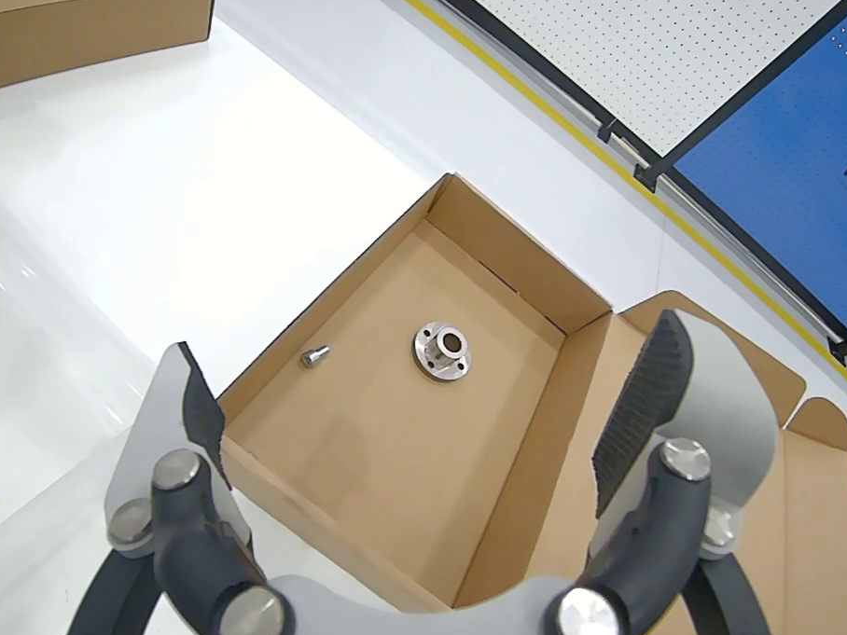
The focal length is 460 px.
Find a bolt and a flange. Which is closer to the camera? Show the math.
Bolt: pixel (313, 356), depth ≈ 33.6 cm
Flange: pixel (441, 345), depth ≈ 37.5 cm
Depths: 33.6 < 37.5
Closer: bolt
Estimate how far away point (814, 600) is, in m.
0.315
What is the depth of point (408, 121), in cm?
138.3
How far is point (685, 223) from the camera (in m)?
1.799
